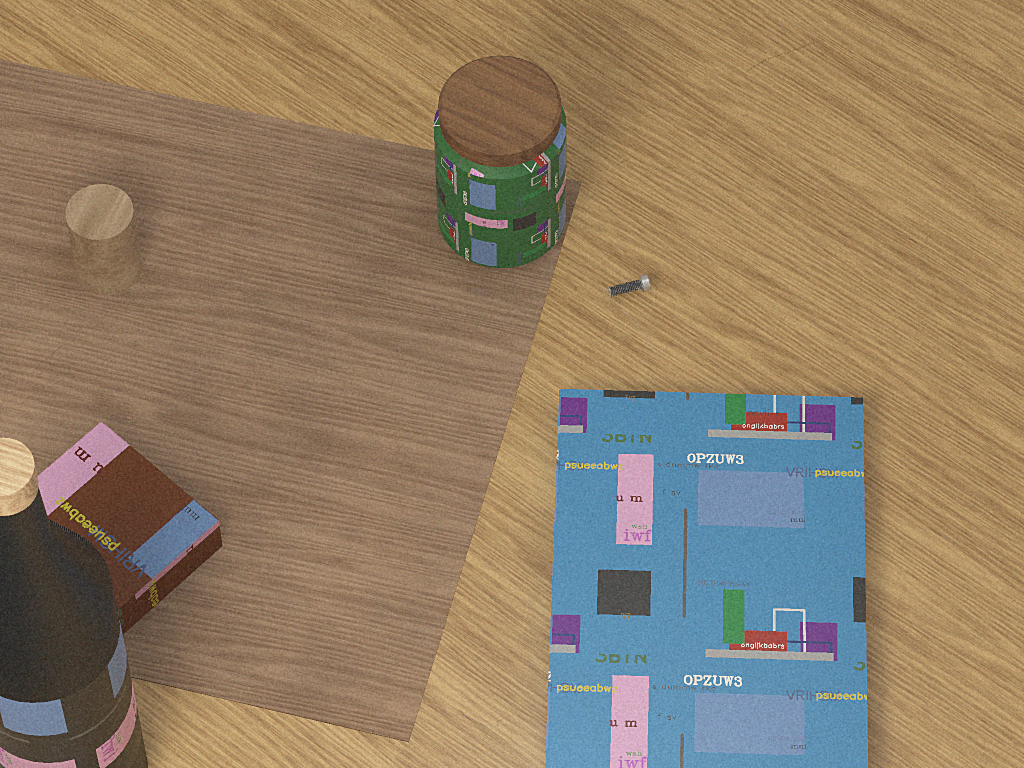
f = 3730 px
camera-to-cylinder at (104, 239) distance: 2.00m
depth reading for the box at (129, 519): 1.94m
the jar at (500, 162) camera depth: 1.97m
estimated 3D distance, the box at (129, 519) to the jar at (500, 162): 0.27m
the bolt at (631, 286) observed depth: 2.04m
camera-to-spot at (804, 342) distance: 2.03m
